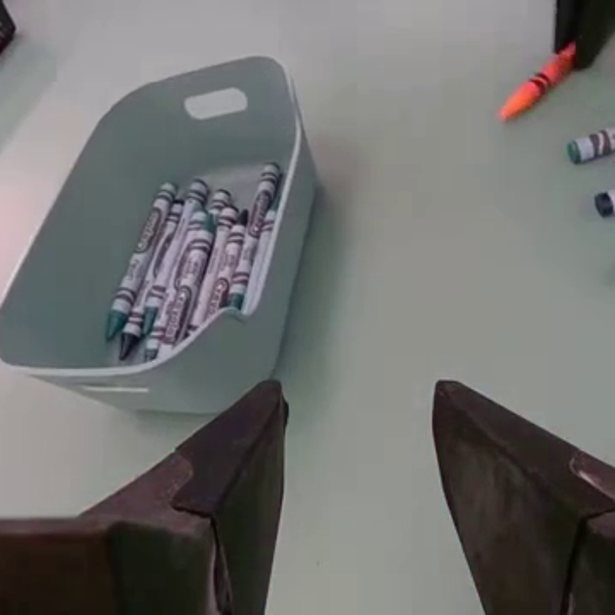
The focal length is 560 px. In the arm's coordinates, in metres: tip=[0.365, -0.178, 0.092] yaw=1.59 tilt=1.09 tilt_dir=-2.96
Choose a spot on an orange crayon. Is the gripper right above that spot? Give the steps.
Orange crayon: pixel (544, 82)
Where the gripper would land: (422, 540)
Gap right in the picture ≈ 0.085 m
Gap up in the picture ≈ 0.184 m
Picture right, in the arm's axes = (cos(yaw), sin(yaw)) = (cos(1.59), sin(1.59)) = (-0.019, 1.000)
Picture up, in the arm's axes = (-sin(yaw), cos(yaw)) = (-1.000, -0.019)
Move = gap right * picture right + gap up * picture up = 0.085 * (-0.019, 1.000) + 0.184 * (-1.000, -0.019) = (-0.186, 0.082) m
Goal = tip + move = (0.365, -0.178) + (-0.186, 0.082) = (0.179, -0.096) m
Distance to move = sqrt((-0.186)^2 + 0.082^2) = 0.203 m
Lined up (within 0.02 m)? 0.203 >= 0.02, so no
